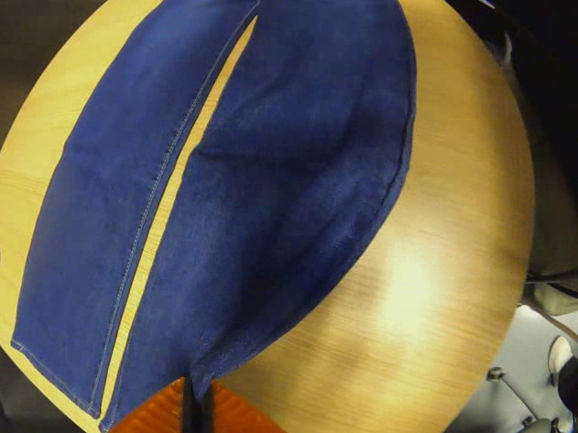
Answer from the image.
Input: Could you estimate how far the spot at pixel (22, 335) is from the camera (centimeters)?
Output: around 22.0cm
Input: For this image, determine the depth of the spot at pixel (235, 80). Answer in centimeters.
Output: around 21.7cm
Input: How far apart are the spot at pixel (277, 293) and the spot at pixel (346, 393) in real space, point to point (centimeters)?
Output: around 9.0cm
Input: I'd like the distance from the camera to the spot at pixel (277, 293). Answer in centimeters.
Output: around 16.7cm
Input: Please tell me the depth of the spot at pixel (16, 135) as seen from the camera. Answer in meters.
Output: around 0.318m
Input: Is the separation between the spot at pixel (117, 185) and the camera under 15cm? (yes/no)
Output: no
